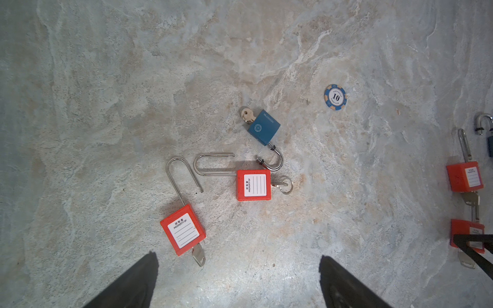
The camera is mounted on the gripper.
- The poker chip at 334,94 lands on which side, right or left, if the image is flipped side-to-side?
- left
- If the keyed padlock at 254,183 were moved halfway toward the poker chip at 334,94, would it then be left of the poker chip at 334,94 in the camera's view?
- yes
